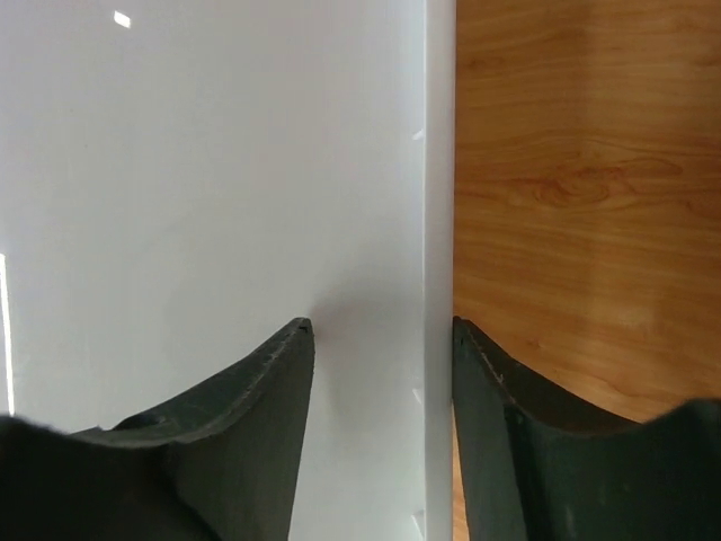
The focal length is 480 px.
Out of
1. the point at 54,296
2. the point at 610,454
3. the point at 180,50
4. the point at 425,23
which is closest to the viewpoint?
the point at 610,454

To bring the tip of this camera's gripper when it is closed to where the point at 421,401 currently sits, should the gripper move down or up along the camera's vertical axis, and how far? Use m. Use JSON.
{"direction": "down", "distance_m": 0.021}

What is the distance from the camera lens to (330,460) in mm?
154

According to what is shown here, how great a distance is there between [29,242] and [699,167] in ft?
0.980

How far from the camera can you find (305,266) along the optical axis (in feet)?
0.482

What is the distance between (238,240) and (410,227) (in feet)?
0.178

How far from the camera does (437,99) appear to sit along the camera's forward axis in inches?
5.05

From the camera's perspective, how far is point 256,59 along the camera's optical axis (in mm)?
142

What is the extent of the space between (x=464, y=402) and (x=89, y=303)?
0.422 ft

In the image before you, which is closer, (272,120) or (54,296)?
(272,120)

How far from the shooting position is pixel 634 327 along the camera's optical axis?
26.9 centimetres

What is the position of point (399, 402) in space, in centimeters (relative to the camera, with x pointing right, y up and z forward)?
(1.2, -3.9, 14.3)

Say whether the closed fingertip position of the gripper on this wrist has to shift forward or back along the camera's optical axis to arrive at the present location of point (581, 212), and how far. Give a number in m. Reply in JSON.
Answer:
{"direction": "forward", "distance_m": 0.133}

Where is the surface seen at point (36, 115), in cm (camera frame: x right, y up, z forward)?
(-10.5, 5.1, 16.0)

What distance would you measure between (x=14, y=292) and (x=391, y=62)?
15.0 centimetres

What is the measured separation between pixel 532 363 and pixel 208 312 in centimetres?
23.3

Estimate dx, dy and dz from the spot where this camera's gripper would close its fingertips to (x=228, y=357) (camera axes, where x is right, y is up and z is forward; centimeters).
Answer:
(-4.3, -1.1, 1.0)

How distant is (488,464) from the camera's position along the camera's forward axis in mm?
87

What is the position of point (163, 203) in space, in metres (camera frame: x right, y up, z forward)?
(-0.062, 0.021, 0.156)

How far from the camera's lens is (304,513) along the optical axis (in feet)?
0.526

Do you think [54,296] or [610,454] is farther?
[54,296]

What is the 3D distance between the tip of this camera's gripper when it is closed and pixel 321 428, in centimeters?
3.5

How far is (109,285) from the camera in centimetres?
16.3

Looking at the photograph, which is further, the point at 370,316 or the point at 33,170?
the point at 33,170

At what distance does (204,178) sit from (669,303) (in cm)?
24.6

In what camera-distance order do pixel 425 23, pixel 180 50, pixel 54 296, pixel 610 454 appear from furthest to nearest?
pixel 54 296
pixel 180 50
pixel 425 23
pixel 610 454

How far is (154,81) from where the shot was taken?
15.0cm
